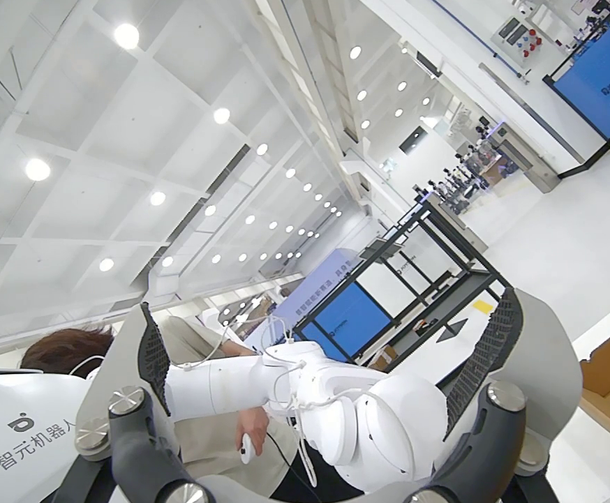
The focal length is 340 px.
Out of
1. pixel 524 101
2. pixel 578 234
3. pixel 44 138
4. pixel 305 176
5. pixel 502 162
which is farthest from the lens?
pixel 305 176

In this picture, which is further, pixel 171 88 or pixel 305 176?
pixel 305 176

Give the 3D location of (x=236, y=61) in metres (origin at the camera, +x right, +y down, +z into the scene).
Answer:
(-0.797, -2.083, 4.094)

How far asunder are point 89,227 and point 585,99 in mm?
5576

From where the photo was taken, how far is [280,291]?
5601 mm

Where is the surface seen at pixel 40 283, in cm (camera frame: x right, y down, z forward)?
(-306.3, 40.8, 396.6)

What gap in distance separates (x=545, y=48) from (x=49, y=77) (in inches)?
182.05

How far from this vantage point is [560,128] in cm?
356.1

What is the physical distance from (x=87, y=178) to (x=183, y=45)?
5.339ft

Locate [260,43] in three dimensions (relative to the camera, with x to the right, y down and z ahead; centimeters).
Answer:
(-53.1, -233.5, 417.0)

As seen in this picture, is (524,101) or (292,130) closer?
(524,101)

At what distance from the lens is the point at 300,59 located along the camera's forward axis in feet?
13.892

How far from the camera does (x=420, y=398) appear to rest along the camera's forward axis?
23.6 centimetres

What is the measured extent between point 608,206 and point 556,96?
165.9 centimetres

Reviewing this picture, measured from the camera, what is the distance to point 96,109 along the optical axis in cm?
328.9

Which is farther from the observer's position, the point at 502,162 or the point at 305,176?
the point at 305,176

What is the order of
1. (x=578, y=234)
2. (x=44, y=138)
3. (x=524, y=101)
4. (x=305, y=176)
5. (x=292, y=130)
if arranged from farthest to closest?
(x=305, y=176) → (x=292, y=130) → (x=524, y=101) → (x=44, y=138) → (x=578, y=234)

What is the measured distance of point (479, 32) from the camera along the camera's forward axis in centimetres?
347.4

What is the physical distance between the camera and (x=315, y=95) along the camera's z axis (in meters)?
4.826

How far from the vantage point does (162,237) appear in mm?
4905

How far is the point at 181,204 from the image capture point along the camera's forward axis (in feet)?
15.899

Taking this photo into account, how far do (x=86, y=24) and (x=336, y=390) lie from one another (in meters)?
3.576

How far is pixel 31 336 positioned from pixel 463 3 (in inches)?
240.08
